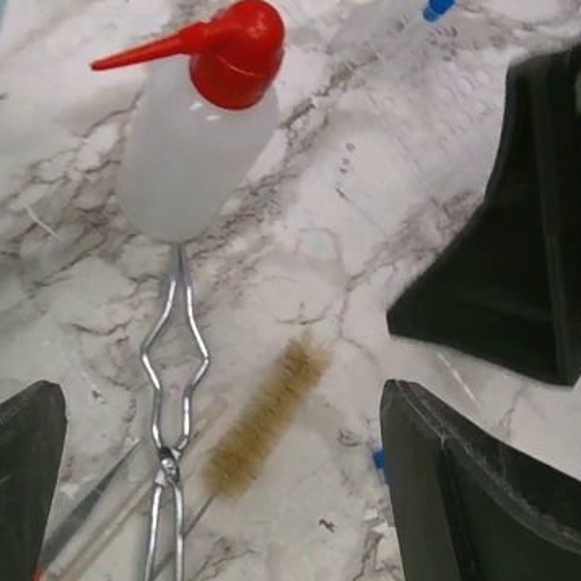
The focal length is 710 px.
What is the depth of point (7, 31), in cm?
38.9
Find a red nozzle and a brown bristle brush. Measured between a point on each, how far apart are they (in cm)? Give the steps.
Red nozzle: pixel (231, 46), depth: about 26.2 cm
Brown bristle brush: pixel (241, 453), depth: about 36.0 cm
Difference in the image plane: about 17.1 cm
Depth difference = 36.0 - 26.2 = 9.8 cm
Distance = sqrt(difference in the image plane^2 + depth difference^2) = sqrt(17.1^2 + 9.8^2) = 19.7 cm
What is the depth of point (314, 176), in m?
0.431
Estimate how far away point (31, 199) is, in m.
0.364
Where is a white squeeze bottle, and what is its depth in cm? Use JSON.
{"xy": [209, 103], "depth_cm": 28.6}
